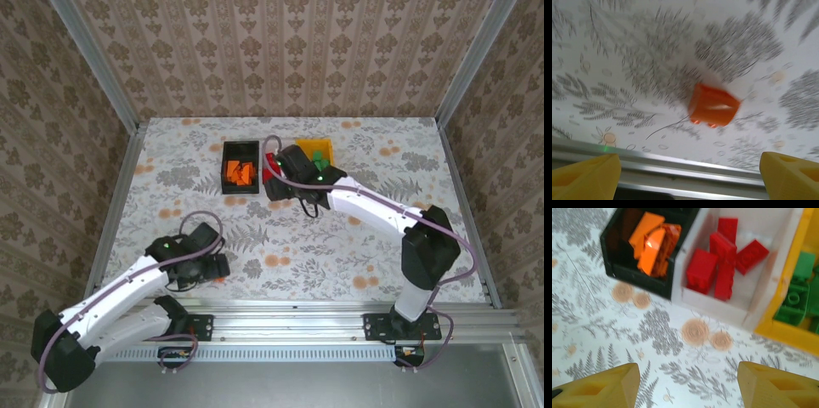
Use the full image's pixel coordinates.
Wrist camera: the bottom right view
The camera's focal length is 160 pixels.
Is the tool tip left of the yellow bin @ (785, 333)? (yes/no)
yes
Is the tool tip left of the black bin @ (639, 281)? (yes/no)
no
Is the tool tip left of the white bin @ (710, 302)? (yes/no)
yes
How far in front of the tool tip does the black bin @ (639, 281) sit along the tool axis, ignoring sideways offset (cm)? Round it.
approx. 17 centimetres
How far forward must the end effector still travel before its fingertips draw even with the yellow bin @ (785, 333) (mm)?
approx. 94 millimetres
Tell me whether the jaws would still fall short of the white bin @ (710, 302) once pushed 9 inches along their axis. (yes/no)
no
